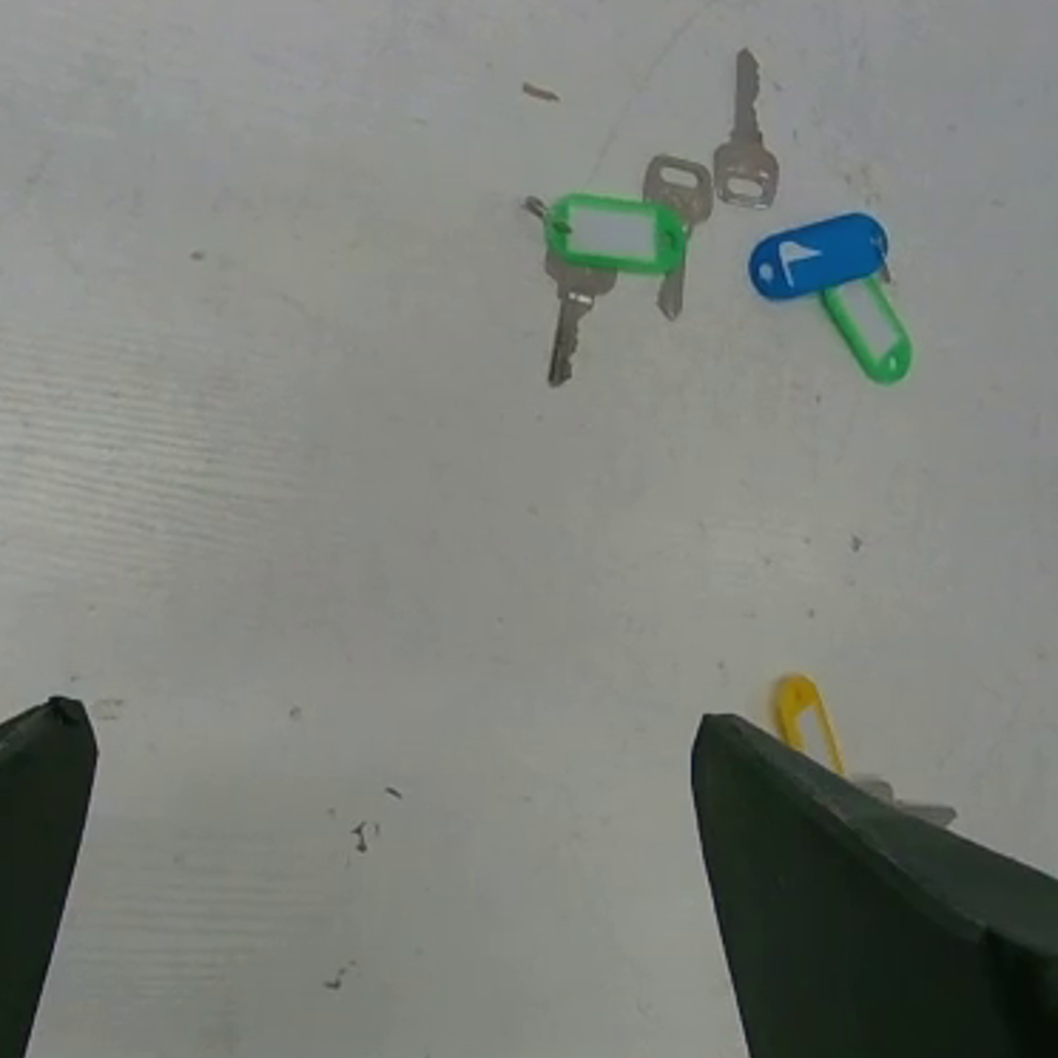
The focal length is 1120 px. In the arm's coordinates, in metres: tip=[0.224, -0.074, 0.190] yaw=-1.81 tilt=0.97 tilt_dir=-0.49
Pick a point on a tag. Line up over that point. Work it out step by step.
Tag: at (817, 257)
Going straight down, the gripper lands at: (198, 685)
Offset right in the picture: about 0.203 m
Offset up in the picture: about 0.145 m
Picture right, in the arm's axes = (cos(yaw), sin(yaw)) = (cos(-1.81), sin(-1.81)) = (-0.237, -0.972)
Picture up, in the arm's axes = (-sin(yaw), cos(yaw)) = (0.972, -0.237)
Move = offset right * picture right + offset up * picture up = 0.203 * (-0.237, -0.972) + 0.145 * (0.972, -0.237) = (0.093, -0.232) m
Goal = tip + move = (0.224, -0.074) + (0.093, -0.232) = (0.317, -0.306) m
Length of the move = sqrt(0.093^2 + (-0.232)^2) = 0.250 m
Already lined up (within 0.02 m)? 0.250 >= 0.02, so no
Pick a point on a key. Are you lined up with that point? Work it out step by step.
Key: at (743, 163)
Going straight down, the gripper lands at: (198, 685)
Offset right in the picture: about 0.179 m
Offset up in the picture: about 0.177 m
Picture right, in the arm's axes = (cos(yaw), sin(yaw)) = (cos(-1.81), sin(-1.81)) = (-0.237, -0.972)
Picture up, in the arm's axes = (-sin(yaw), cos(yaw)) = (0.972, -0.237)
Move = offset right * picture right + offset up * picture up = 0.179 * (-0.237, -0.972) + 0.177 * (0.972, -0.237) = (0.130, -0.216) m
Goal = tip + move = (0.224, -0.074) + (0.130, -0.216) = (0.354, -0.290) m
Length of the move = sqrt(0.130^2 + (-0.216)^2) = 0.252 m
Lined up (within 0.02 m)? 0.252 >= 0.02, so no
